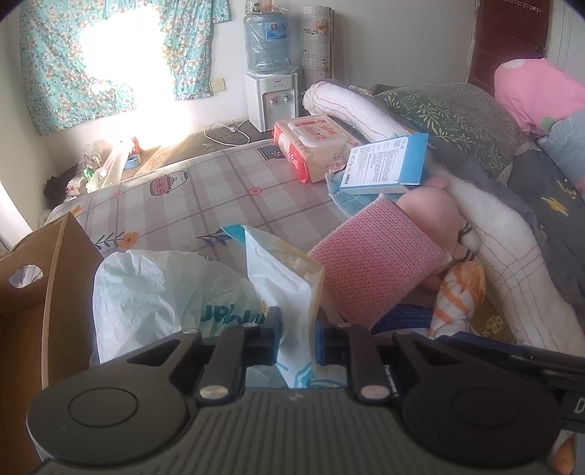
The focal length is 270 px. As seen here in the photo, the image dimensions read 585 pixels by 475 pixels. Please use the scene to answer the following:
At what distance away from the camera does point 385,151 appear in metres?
0.32

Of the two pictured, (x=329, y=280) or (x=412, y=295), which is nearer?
(x=329, y=280)

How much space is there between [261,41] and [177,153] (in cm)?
83.7

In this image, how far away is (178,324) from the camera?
0.15 metres

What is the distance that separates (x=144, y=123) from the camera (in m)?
1.44

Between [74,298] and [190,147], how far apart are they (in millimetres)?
1567

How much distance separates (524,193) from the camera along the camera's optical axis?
360 mm

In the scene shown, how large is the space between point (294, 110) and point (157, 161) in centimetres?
91.3

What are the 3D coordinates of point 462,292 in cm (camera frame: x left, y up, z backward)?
(-14.6, -3.7, -20.4)

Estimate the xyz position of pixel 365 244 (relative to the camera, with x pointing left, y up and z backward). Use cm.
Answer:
(-5.8, 0.4, -21.7)

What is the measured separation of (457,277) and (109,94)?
1874mm

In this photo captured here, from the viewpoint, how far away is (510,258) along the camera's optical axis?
238mm

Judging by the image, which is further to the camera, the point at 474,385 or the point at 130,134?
the point at 130,134

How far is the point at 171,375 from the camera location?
63mm

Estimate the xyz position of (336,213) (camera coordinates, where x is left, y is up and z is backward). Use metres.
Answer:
(-0.058, 0.050, -0.379)

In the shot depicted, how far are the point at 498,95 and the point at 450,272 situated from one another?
29.11 inches

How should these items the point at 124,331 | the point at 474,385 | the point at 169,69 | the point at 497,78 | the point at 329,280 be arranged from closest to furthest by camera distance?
the point at 474,385 → the point at 124,331 → the point at 329,280 → the point at 497,78 → the point at 169,69

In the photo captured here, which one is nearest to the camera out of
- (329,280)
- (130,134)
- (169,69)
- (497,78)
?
(329,280)

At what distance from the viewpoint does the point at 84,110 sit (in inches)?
44.87

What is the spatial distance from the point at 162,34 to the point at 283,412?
5.989ft

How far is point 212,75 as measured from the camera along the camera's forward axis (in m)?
1.42

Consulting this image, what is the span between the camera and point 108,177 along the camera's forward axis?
4.020ft

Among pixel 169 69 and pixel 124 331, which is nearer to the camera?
pixel 124 331
